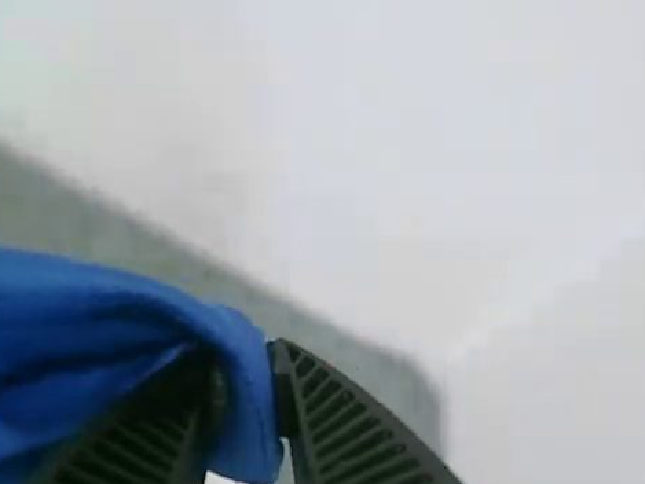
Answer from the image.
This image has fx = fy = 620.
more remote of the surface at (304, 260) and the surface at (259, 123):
surface at (304, 260)
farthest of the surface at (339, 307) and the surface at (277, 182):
surface at (339, 307)
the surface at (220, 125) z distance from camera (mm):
525
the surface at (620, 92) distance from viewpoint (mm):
525
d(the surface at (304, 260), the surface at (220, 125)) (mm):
176
